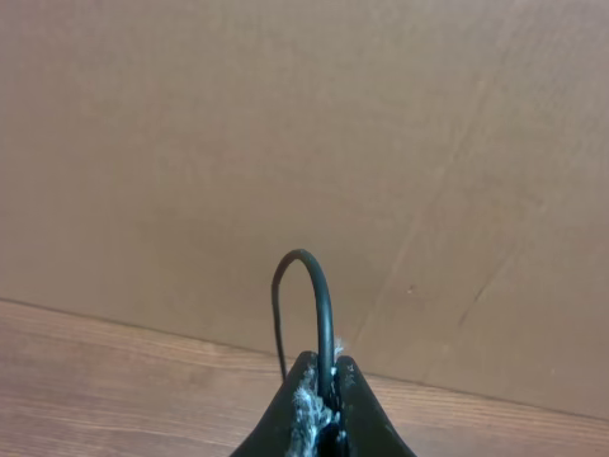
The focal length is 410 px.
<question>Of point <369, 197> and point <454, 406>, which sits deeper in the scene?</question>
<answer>Depth comparison of point <369, 197> and point <454, 406>: the farther is point <454, 406>.</answer>
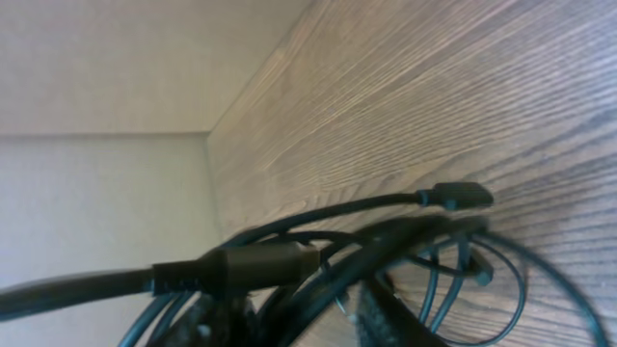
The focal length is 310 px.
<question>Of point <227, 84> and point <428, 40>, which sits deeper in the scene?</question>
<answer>Depth comparison of point <227, 84> and point <428, 40>: the farther is point <227, 84>.</answer>
